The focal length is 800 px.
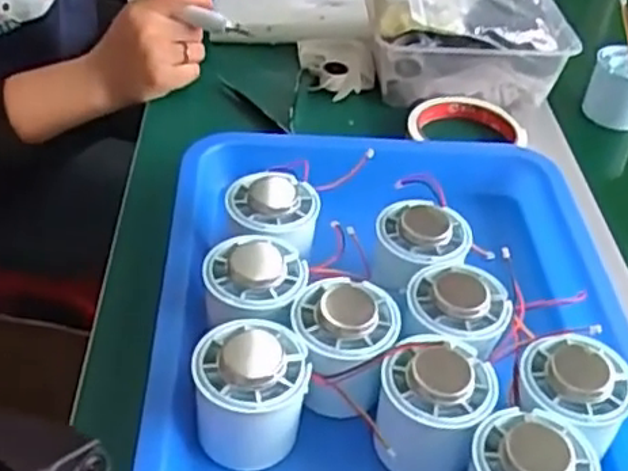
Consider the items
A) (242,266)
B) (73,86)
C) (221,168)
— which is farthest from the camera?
(73,86)

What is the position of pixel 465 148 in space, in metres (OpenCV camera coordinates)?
(0.108, -0.062, 0.564)

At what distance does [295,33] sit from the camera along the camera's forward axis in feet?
2.33

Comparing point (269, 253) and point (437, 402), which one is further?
point (269, 253)

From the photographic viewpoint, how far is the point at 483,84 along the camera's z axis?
0.64 m

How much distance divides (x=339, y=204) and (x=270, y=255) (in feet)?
0.44

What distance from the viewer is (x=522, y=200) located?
1.884 feet

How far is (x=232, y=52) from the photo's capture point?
70.2 cm

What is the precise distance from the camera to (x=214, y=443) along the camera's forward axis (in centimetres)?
39.4

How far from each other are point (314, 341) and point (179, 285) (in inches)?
3.65

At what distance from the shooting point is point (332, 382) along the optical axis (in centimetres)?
39.6

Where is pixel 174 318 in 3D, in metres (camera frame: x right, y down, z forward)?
(-0.074, 0.044, 0.424)

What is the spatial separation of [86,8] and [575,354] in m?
0.65

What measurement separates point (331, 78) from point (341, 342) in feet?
1.05

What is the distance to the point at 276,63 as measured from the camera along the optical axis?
0.71 meters

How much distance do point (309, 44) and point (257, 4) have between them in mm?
79

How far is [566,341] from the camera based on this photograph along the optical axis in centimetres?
39.8

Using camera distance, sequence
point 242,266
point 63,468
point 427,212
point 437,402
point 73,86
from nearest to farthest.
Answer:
point 63,468, point 437,402, point 242,266, point 427,212, point 73,86

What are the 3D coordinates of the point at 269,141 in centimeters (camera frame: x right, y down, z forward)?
(-3.1, -6.5, 55.5)

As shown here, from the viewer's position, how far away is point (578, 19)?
1412mm

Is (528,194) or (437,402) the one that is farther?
(528,194)

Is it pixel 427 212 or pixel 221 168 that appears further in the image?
pixel 221 168
